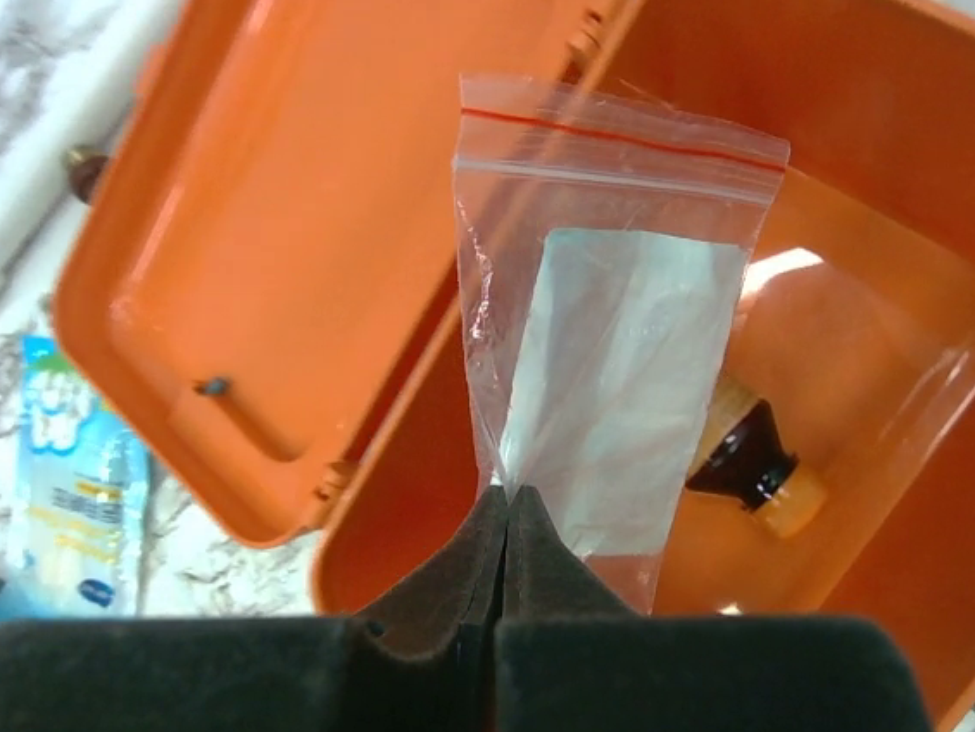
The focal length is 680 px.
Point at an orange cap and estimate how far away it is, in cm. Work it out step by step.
Location: (796, 504)
Edge pixels: (770, 529), (817, 478)
Apparent size = sqrt((817 - 770)^2 + (529 - 478)^2) = 69 px
Physical size ≈ 2.5 cm
Depth = focal length * physical size / apparent size = 680 * 2.5 / 69 = 24.6 cm
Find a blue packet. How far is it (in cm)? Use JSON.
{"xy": [81, 484], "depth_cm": 35.5}
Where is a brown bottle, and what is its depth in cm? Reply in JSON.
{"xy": [741, 461], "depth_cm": 24.3}
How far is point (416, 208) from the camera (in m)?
0.212
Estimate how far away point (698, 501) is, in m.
0.284
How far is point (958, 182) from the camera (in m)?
0.210
